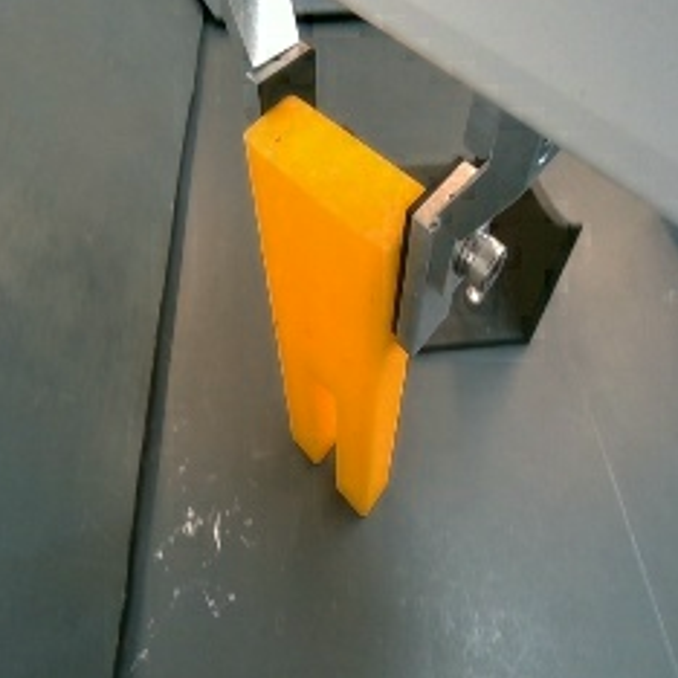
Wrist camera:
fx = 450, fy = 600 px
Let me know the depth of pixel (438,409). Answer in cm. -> 26 cm
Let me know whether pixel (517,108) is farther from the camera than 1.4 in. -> yes
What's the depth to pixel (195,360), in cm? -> 27 cm
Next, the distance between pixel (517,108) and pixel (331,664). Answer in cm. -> 19 cm
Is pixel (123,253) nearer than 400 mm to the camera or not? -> yes
